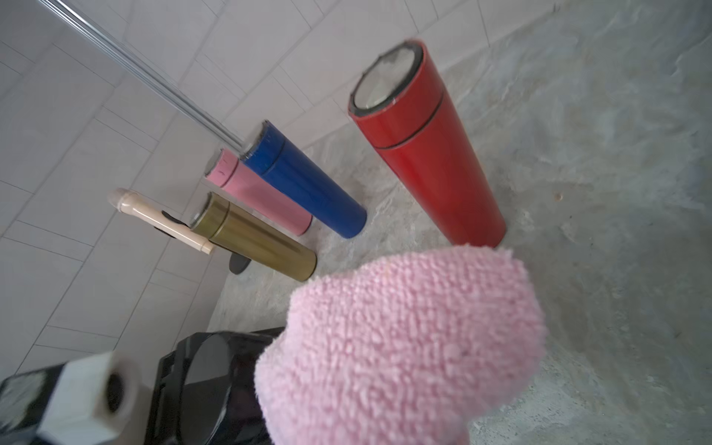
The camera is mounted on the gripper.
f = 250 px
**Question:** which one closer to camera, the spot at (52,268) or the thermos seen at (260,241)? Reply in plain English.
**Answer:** The closer one is the thermos seen at (260,241).

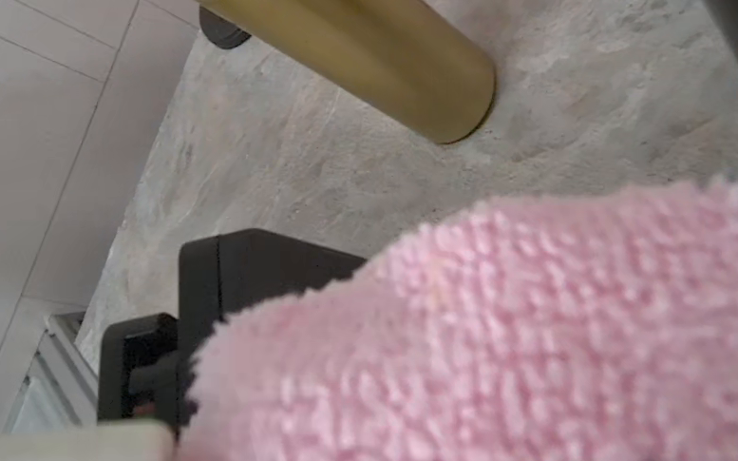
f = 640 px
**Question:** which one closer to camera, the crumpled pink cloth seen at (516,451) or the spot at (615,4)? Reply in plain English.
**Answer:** The closer one is the crumpled pink cloth seen at (516,451).

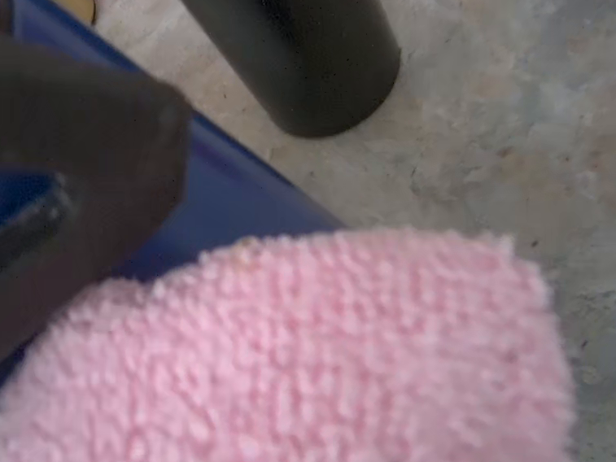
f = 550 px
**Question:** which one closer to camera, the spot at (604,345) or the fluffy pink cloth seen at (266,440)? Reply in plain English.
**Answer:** The closer one is the fluffy pink cloth seen at (266,440).

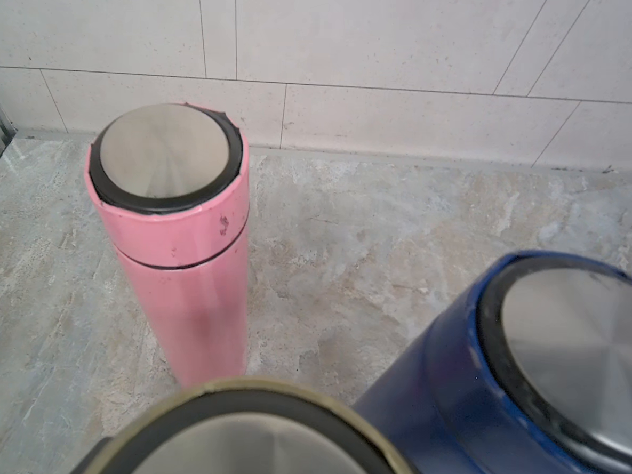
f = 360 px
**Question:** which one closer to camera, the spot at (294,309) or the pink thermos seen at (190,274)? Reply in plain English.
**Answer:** The closer one is the pink thermos seen at (190,274).

